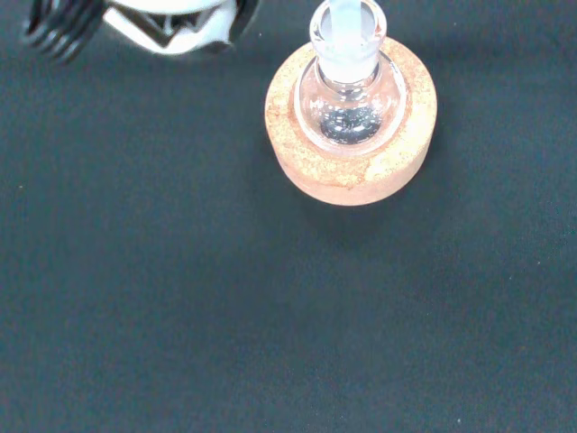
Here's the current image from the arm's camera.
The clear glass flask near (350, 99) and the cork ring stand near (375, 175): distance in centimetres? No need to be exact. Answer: 3
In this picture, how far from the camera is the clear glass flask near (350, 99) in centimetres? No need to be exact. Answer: 24
